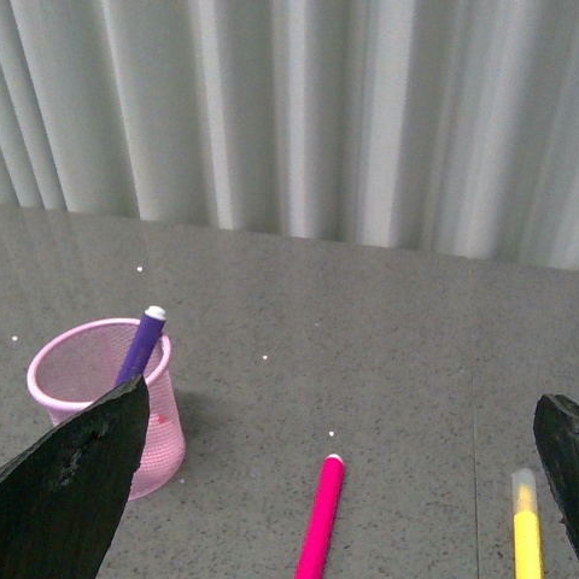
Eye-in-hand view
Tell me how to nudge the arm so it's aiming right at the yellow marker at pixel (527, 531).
right: 13.2 cm, then down: 20.8 cm
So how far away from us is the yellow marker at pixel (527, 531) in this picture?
approx. 29.9 cm
